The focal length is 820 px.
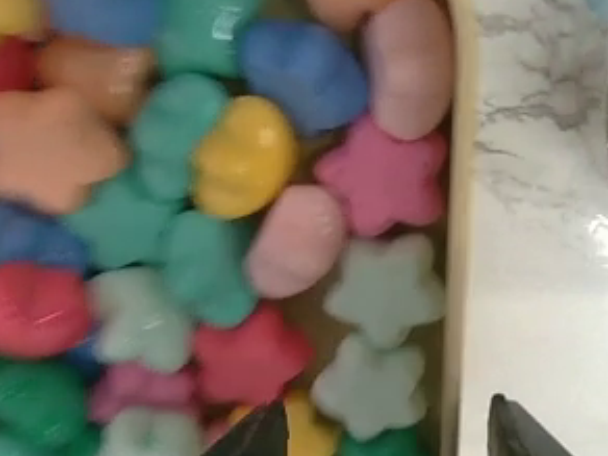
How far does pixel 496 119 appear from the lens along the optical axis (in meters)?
0.161

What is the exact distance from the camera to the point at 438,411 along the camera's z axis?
0.562ft

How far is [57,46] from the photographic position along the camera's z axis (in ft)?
0.508

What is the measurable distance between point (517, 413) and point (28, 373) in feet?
0.315

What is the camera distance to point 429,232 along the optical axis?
0.160 meters

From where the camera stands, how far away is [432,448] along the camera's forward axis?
174 millimetres

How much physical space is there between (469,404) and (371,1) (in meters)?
0.091

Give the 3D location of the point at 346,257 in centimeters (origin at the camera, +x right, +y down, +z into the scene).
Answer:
(0.9, 0.6, 16.0)

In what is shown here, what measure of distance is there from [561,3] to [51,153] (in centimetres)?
9.7

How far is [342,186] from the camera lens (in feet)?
0.500

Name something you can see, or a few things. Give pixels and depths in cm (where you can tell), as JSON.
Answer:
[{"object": "pastel flower-shaped candies", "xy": [165, 190], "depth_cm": 15.7}, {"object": "cream oval plastic tub", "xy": [450, 232]}, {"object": "white marble tabletop", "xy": [592, 380], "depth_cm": 17.3}]

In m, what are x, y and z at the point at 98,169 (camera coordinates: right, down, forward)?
(-0.037, -0.010, 0.156)

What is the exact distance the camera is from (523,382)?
17.7 cm

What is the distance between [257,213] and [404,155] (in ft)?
0.106

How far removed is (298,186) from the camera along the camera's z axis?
6.21 inches
